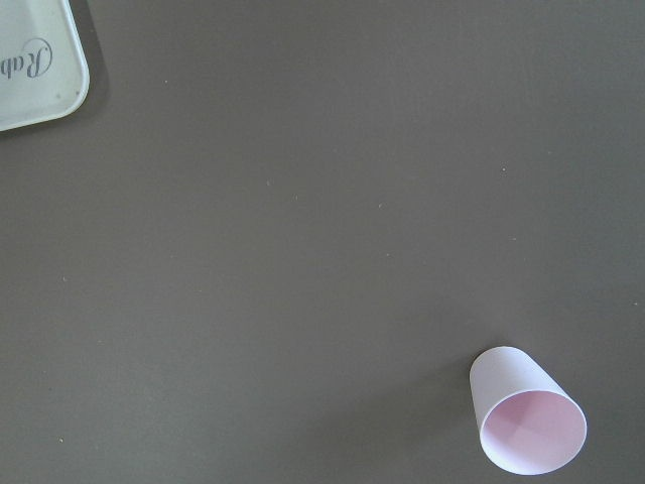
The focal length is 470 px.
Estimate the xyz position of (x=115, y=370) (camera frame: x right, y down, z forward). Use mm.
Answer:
(-198, 120, 448)

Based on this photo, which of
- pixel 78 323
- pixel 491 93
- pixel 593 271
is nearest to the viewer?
pixel 491 93

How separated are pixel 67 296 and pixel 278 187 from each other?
0.734 ft

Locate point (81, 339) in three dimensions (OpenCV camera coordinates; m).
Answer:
(-0.228, 0.089, 0.441)

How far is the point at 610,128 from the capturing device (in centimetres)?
35.8

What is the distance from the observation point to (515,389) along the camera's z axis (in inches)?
13.43

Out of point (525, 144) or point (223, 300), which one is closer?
point (525, 144)

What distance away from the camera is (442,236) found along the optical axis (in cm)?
39.0

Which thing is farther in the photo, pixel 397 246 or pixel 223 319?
pixel 223 319

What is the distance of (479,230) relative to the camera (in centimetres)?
38.7

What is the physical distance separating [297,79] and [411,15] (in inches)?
3.76

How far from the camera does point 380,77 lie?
1.176 ft

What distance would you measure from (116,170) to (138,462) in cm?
29.7

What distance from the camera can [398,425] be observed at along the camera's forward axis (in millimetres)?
445

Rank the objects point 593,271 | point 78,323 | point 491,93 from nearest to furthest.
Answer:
point 491,93 → point 593,271 → point 78,323

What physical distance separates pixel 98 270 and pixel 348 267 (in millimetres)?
223

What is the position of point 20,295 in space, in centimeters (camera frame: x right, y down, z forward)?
(-28.0, 4.7, 43.2)

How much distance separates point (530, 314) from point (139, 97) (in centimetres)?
37.3

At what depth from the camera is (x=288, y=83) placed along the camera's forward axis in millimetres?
364

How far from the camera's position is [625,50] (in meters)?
0.34

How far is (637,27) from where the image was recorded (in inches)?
13.27

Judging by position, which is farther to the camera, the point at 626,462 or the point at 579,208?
the point at 626,462

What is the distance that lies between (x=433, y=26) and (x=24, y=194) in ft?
1.19
